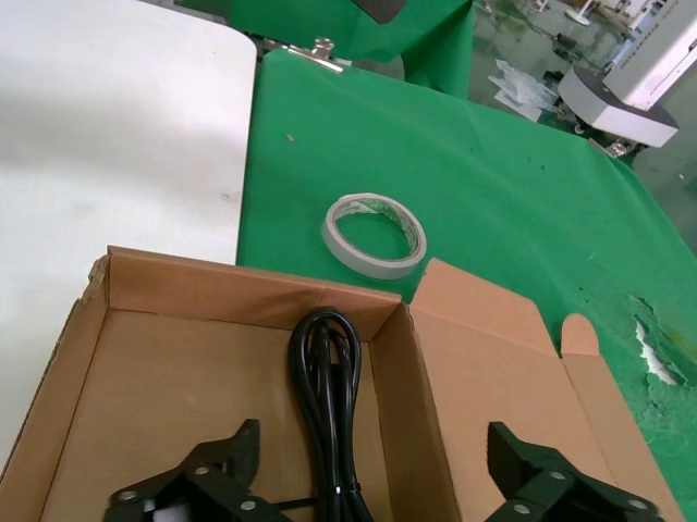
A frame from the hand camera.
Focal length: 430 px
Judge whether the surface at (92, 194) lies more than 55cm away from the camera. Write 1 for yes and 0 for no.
0

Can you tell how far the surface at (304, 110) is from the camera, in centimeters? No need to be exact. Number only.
48

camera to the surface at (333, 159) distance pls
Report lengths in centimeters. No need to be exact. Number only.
44

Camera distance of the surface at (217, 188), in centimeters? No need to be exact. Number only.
36

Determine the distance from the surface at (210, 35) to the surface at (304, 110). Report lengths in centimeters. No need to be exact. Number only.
17

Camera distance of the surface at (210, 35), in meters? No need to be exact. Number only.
0.53

